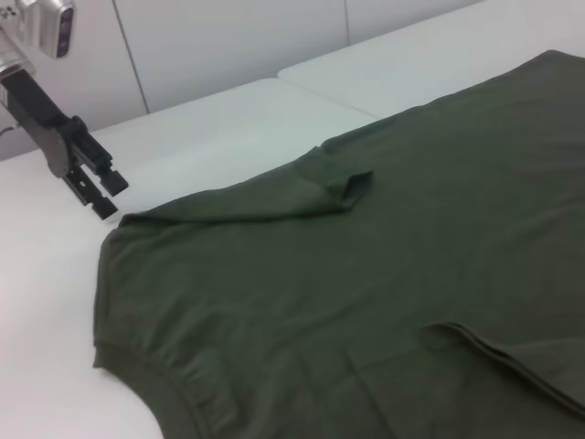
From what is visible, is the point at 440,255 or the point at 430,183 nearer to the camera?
the point at 440,255

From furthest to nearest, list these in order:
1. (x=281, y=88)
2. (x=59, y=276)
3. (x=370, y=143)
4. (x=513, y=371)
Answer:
(x=281, y=88)
(x=370, y=143)
(x=59, y=276)
(x=513, y=371)

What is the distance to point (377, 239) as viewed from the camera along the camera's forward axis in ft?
1.61

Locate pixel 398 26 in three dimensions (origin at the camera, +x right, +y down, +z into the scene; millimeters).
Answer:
(200, -385, 1100)

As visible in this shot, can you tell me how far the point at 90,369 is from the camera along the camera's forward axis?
1.347ft

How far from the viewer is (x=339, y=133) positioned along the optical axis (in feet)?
2.31

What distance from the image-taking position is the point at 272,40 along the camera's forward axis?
38.85 inches

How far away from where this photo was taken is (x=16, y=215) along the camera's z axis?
2.100 feet

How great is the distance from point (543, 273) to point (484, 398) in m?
0.13

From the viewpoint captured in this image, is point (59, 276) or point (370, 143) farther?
point (370, 143)

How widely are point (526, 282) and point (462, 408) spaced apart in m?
0.13

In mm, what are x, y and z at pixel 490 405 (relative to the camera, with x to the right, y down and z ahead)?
(112, 108, 326)

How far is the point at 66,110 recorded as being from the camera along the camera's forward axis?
86.6 centimetres

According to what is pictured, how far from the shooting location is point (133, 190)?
64.9 centimetres

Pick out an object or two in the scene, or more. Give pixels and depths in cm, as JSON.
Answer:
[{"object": "shirt", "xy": [366, 274], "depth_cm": 44.9}, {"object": "pale wall", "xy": [210, 46], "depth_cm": 93.7}]

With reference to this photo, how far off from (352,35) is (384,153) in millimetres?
509

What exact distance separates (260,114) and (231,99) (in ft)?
0.34

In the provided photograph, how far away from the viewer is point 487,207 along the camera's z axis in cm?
50.7
